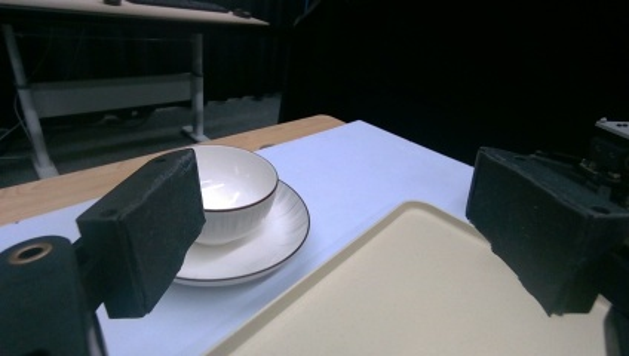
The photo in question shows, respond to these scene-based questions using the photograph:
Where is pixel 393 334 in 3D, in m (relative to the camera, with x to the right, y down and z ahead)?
(0.065, 0.129, 0.264)

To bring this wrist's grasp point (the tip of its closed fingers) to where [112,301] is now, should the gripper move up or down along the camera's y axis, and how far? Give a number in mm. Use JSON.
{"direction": "down", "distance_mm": 31}

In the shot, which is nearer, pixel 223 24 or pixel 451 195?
pixel 451 195

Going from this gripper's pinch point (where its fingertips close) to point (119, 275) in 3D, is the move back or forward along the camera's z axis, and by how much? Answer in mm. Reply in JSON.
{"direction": "back", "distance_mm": 42}

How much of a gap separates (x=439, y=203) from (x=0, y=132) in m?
2.111

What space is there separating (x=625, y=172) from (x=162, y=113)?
7.938 feet

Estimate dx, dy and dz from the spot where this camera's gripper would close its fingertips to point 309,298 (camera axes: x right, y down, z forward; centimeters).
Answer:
(-0.9, 11.0, 17.2)

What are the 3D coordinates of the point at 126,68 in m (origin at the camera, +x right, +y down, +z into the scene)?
(-1.119, -0.651, 1.904)

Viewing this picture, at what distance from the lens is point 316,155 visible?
1.763 ft

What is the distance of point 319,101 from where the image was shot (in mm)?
1318

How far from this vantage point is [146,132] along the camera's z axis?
197.9 cm

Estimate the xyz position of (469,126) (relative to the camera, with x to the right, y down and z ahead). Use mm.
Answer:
(416, -138, 861)

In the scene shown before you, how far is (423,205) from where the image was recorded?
1.417 ft

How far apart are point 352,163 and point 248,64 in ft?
7.848

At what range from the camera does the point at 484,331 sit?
283 mm

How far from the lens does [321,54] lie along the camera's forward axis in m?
1.271

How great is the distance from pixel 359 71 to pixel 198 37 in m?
0.999

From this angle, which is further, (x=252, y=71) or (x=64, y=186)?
(x=252, y=71)

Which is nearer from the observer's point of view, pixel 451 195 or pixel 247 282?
pixel 247 282

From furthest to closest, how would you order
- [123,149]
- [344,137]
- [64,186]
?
[123,149] > [344,137] > [64,186]

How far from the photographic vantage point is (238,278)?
252 millimetres

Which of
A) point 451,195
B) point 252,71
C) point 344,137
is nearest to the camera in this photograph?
point 451,195

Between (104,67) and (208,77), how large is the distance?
0.750 metres

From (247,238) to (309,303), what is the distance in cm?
9.5

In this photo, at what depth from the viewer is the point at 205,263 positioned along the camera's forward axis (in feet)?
0.944

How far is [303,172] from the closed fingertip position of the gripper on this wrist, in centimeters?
36.9

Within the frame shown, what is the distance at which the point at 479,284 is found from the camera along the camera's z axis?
33.3 cm
